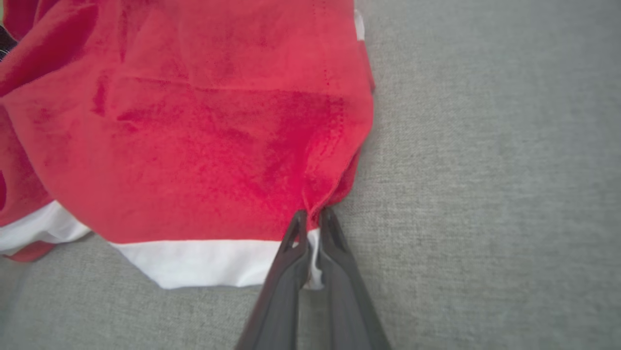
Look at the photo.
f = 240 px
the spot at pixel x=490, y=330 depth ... 68 mm
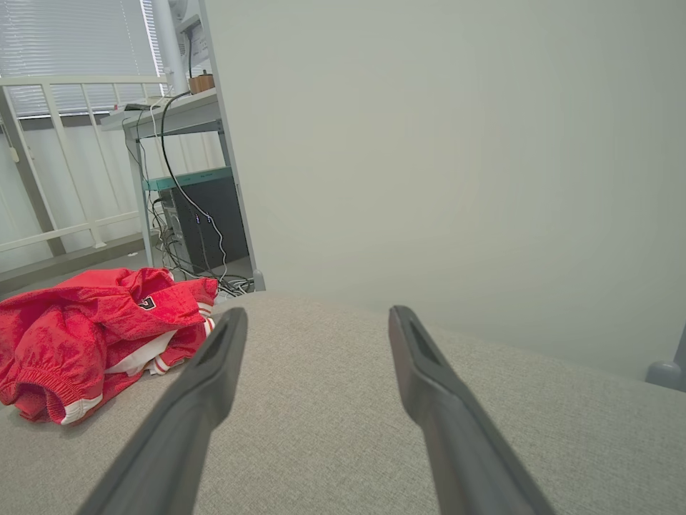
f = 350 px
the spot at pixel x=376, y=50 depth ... 650 mm
